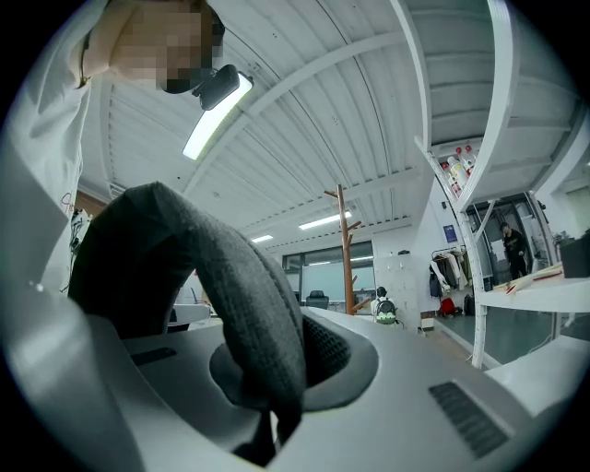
How far into the scene is pixel (206,300), counting from the camera? Roughly is fine. Tell me briefly.
About 3.4 m.
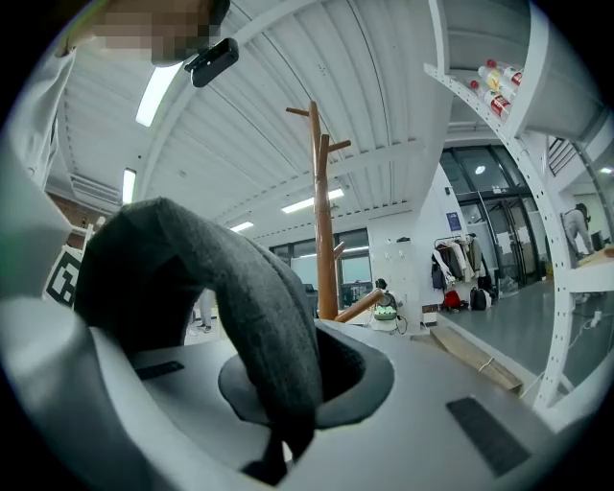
How far into the scene is pixel (380,161), counting from the camera? Roughly is fine. Tell me briefly.
About 1.8 m.
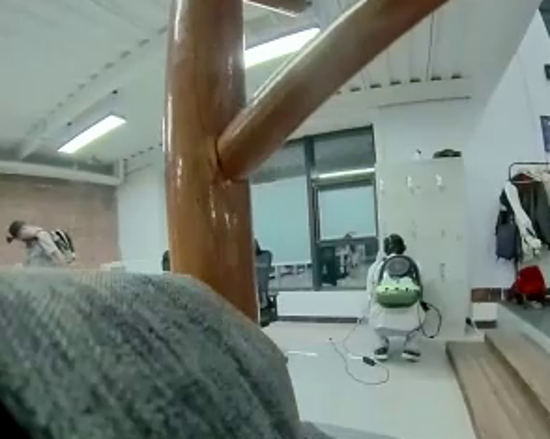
How far into the scene is pixel (457,174), counting from the camera? Roughly is fine. Tell me briefly.
About 2.5 m.
